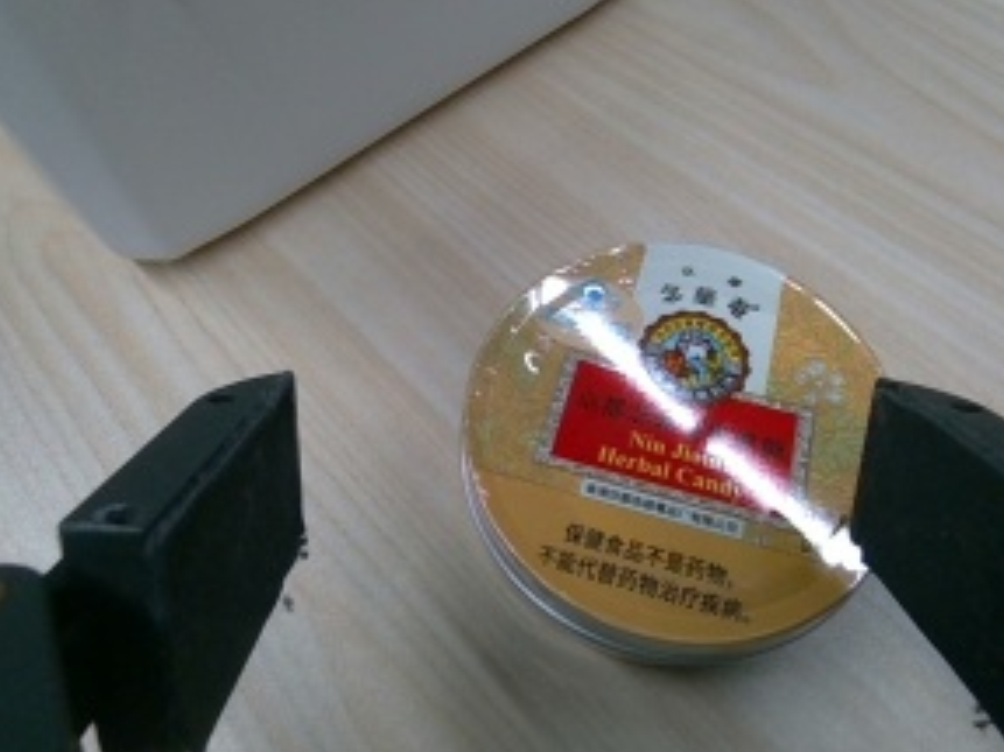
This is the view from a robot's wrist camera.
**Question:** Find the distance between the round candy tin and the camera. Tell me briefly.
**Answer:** Roughly 12.5cm.

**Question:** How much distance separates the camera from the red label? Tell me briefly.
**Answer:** It's about 11.9cm away.

